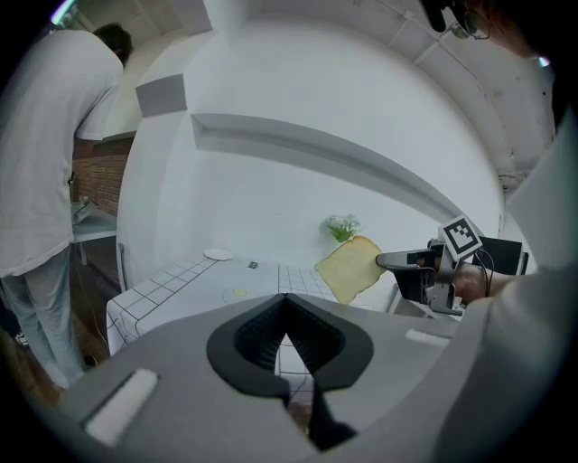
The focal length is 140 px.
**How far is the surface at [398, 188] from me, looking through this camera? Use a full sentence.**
The surface at [398, 188] lies at roughly 31.6 inches from the camera.

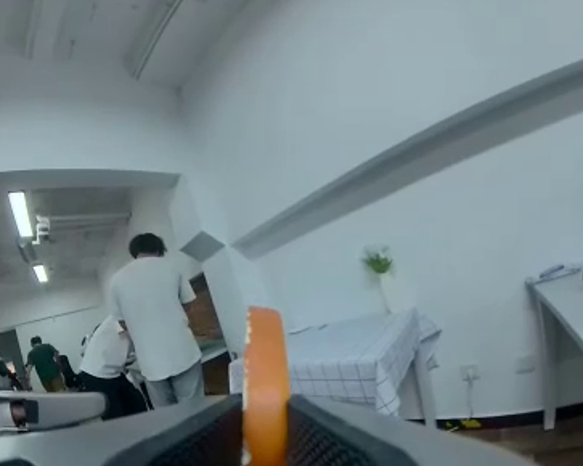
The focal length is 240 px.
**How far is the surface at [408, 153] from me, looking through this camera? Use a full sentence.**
The surface at [408, 153] lies at roughly 45.8 inches from the camera.

